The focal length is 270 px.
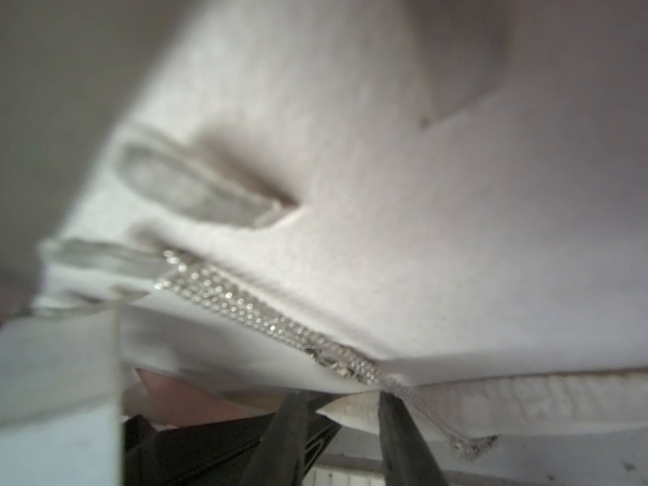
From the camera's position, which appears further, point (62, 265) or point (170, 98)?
point (62, 265)

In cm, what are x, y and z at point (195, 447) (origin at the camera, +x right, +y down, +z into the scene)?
(-5.6, 8.4, 12.0)

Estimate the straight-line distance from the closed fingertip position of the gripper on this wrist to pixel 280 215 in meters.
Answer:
0.075

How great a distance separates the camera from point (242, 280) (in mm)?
63

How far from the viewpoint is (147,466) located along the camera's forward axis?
10.9 cm

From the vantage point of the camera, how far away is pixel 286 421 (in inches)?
3.03

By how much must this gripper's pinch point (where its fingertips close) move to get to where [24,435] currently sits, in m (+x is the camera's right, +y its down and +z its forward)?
(-0.059, -0.018, -0.043)

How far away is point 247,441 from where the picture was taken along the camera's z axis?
13.0 centimetres

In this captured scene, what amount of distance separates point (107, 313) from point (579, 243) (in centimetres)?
9.6

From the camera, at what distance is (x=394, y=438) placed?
0.236 ft

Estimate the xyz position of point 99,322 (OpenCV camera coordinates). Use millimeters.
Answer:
(-51, 17, 63)

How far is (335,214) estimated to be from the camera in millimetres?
44

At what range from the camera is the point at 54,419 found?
0.176ft

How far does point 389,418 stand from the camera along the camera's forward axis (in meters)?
0.079

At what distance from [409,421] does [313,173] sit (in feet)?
0.236

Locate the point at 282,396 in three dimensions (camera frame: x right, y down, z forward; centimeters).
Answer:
(-2.4, 8.7, 16.5)

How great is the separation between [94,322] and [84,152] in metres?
0.040

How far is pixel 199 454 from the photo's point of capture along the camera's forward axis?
11.8 centimetres

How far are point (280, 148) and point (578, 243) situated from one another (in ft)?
0.159

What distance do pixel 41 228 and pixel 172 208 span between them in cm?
2.8

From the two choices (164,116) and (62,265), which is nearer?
(164,116)

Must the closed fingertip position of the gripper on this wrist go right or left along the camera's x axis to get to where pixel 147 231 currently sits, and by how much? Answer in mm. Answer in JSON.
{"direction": "left", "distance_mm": 35}
